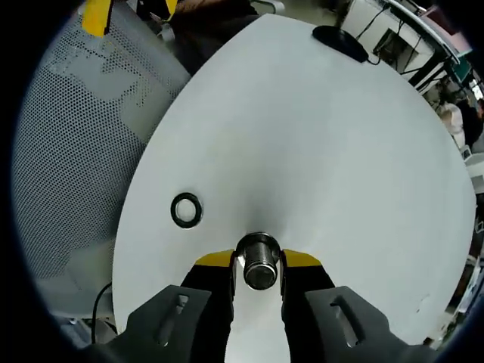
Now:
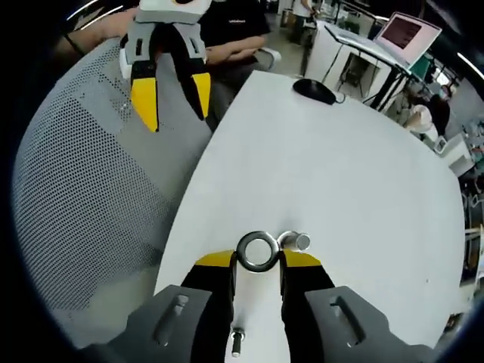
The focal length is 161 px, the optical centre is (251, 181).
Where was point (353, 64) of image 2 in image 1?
[390, 41]
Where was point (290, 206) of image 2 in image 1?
[275, 191]
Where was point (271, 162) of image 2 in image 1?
[261, 118]
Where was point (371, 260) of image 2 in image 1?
[370, 285]
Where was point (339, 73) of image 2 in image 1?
[373, 44]
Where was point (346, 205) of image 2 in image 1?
[362, 204]
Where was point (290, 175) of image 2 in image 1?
[287, 141]
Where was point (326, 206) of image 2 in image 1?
[332, 200]
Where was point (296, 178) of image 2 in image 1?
[295, 149]
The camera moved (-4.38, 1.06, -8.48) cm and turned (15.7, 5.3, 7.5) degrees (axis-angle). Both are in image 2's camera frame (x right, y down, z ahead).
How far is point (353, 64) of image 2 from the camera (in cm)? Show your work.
In image 1: (390, 41)
Lens distortion: too large to triangulate
Depth by eye ~ 149.6 cm
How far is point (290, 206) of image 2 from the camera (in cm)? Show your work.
In image 1: (275, 191)
Lens distortion: small
Corrected for the turn = (275, 191) rotated by (-15.7, -5.3, -7.5) degrees = (265, 234)
Shift in y = 234 - 206 = 28 px
Pixels from centre = 234 - 181 = 53 px
Depth = (focal length * move down - pixels from centre * move ahead) / shift = (161 * 1.06 - 53 * (-8.48)) / 28 = (170.66 - (-449.44)) / 28 = 620.1 / 28 = 22.1 cm
